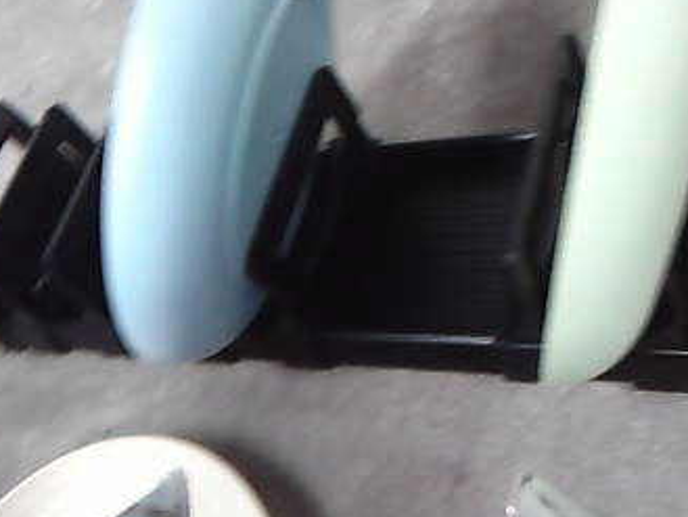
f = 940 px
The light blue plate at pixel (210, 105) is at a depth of 30.1 cm.
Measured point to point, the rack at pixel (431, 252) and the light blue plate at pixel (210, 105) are 15.5 cm apart.
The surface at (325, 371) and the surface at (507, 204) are 11.1 cm apart.
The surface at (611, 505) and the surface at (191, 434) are 20.1 cm apart.
